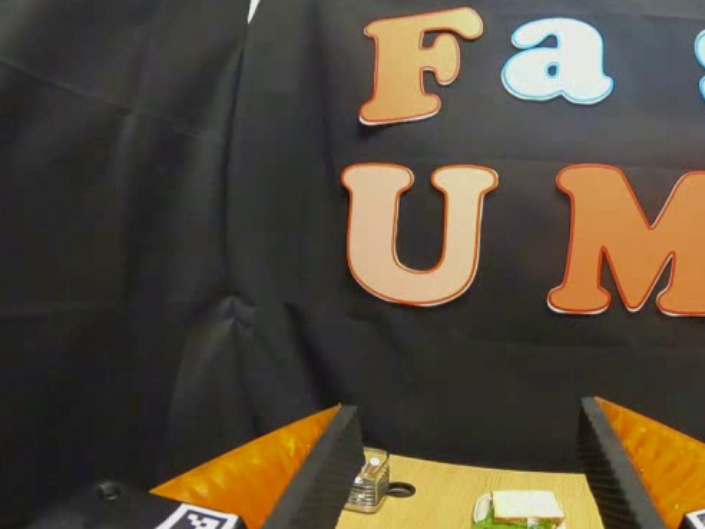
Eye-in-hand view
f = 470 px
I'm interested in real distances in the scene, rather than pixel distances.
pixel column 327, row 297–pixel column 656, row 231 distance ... 69.6 centimetres
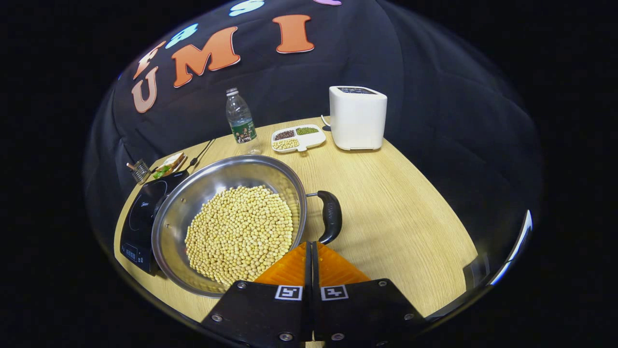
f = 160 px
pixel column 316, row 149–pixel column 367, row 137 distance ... 13.7 centimetres
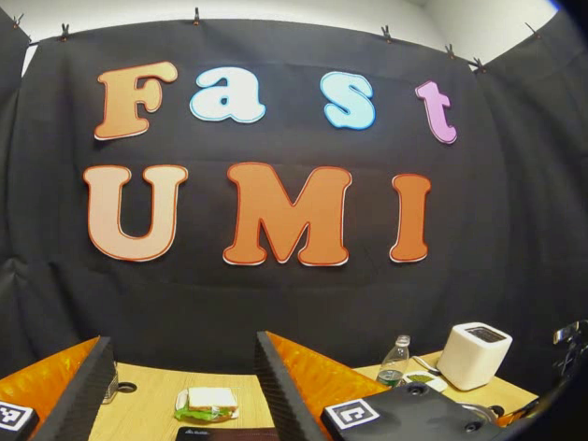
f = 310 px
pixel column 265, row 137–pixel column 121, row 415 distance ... 90.4 centimetres
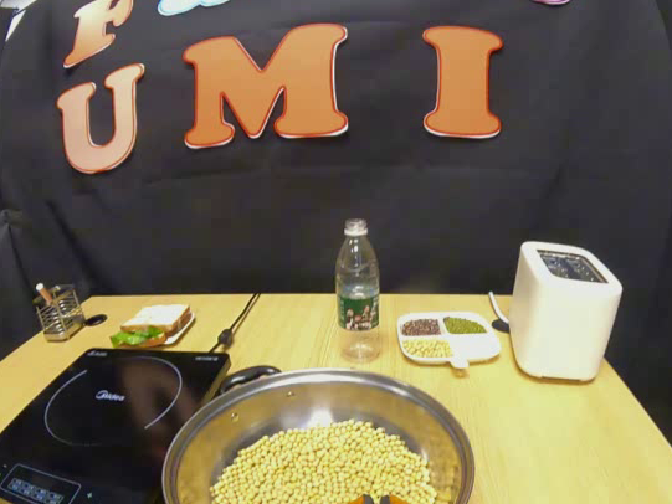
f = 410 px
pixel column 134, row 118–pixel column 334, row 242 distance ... 61.6 centimetres
